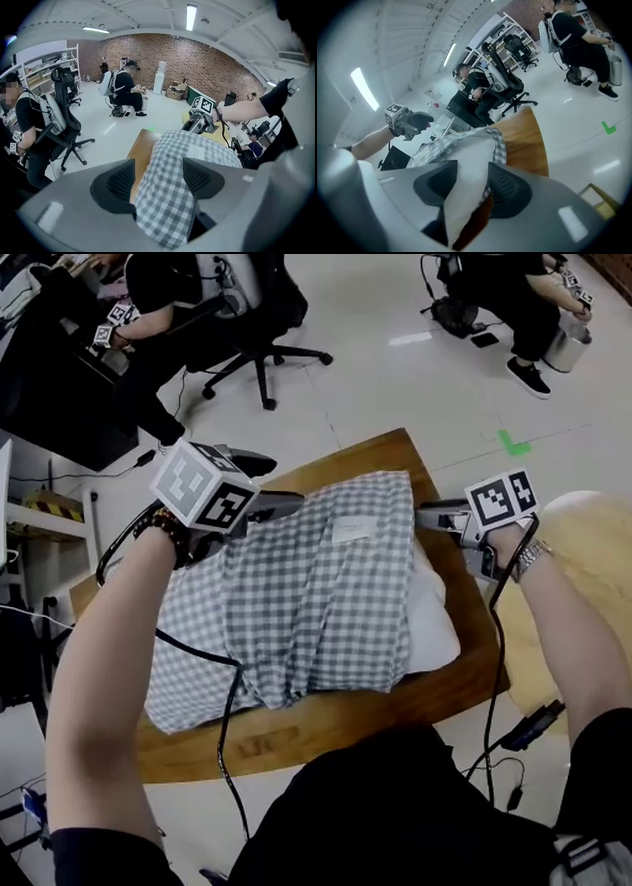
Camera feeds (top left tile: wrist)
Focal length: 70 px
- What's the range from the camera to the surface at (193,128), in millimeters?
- 281 millimeters
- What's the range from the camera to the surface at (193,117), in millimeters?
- 307 millimeters
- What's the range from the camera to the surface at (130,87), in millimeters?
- 1034 millimeters
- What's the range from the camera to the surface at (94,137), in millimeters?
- 899 millimeters
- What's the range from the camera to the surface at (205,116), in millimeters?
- 275 millimeters
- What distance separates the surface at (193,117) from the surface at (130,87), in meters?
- 1.080 meters
